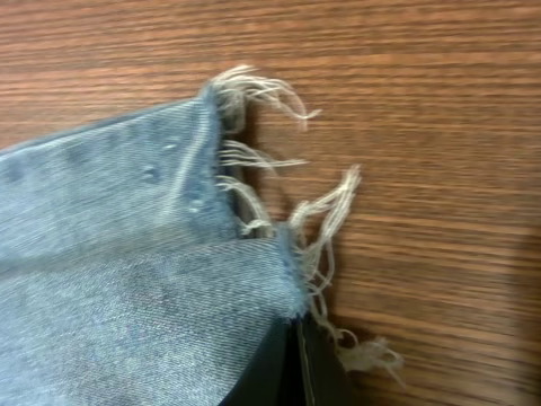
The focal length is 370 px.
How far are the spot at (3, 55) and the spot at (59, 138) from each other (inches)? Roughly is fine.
2in.

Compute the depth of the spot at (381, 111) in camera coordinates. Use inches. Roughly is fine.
4in.

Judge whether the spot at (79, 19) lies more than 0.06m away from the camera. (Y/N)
Y.

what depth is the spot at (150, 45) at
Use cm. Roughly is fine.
12cm.

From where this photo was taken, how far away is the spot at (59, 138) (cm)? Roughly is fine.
13cm.

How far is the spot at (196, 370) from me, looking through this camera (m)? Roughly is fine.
0.10m.

